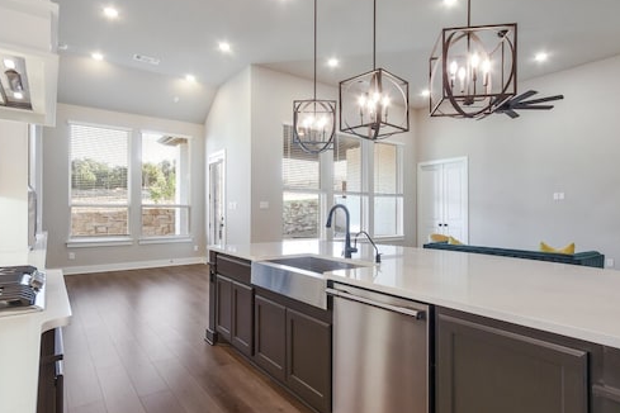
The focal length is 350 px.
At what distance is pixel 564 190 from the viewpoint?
19.1 ft

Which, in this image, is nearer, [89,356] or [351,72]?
[89,356]

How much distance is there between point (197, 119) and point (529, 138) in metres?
6.55

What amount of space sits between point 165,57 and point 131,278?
3.76 meters

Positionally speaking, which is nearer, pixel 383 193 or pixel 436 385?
pixel 436 385

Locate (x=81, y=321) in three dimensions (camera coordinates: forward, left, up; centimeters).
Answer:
(376, 244, -123)

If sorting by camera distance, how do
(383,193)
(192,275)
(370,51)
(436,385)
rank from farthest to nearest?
1. (383,193)
2. (192,275)
3. (370,51)
4. (436,385)

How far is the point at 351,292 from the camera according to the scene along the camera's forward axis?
173 cm

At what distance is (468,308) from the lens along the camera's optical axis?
125 cm

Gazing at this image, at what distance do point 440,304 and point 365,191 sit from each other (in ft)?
20.4

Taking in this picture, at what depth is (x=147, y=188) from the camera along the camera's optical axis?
23.8 feet

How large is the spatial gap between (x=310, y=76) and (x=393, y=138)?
2467mm

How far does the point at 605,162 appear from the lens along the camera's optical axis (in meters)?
5.40

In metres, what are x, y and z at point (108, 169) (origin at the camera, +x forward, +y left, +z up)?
(6.86, 3.91, 0.72)

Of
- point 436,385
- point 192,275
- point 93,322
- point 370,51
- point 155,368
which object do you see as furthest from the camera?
point 192,275

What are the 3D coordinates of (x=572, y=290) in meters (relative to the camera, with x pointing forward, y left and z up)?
(1.40, -1.05, -0.34)

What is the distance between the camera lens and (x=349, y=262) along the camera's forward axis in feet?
7.59

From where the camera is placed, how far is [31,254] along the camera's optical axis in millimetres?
2393

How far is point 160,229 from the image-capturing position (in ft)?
24.4

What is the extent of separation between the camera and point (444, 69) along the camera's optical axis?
217 centimetres

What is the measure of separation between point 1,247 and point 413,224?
739 cm

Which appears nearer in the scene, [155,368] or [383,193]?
[155,368]

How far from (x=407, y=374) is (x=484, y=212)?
6204 millimetres
